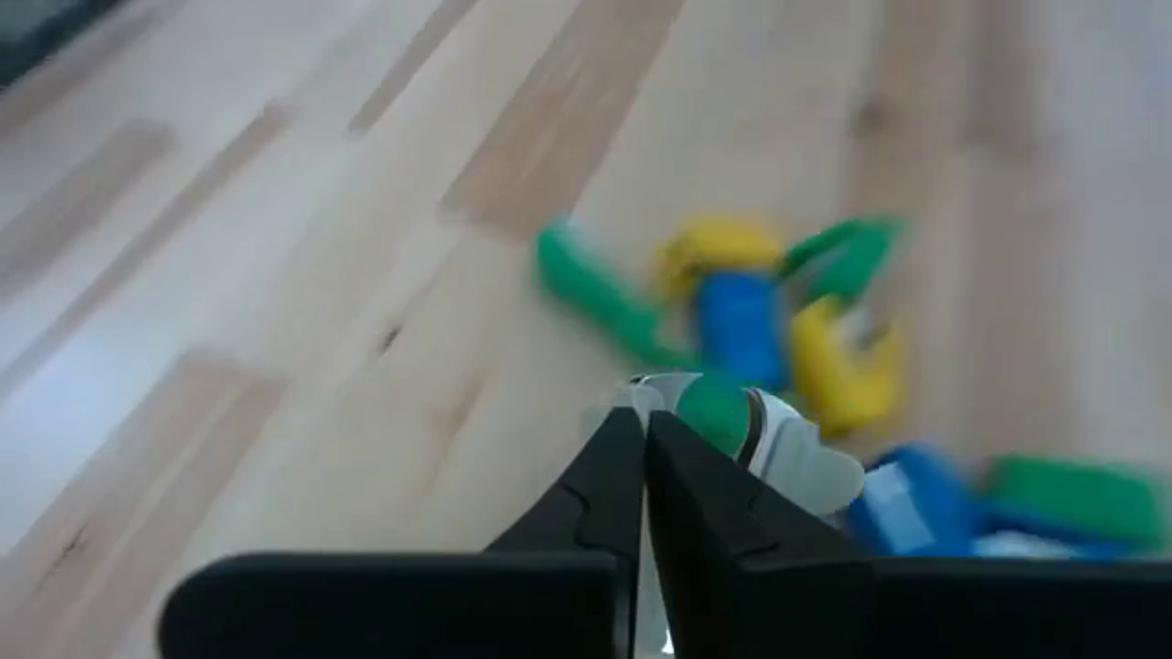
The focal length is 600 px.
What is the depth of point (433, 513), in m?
0.157
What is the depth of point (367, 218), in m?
0.207
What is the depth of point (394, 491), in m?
0.159
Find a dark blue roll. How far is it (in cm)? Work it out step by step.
Location: (738, 312)
Endpoints: (700, 336), (786, 328)
Size in the image = √((786 - 700)² + (336 - 328)²) = 86 px
Actual size ≈ 2.4 cm
Depth = focal length × actual size / size in the image = 600 × 2.4 / 86 = 16.7 cm
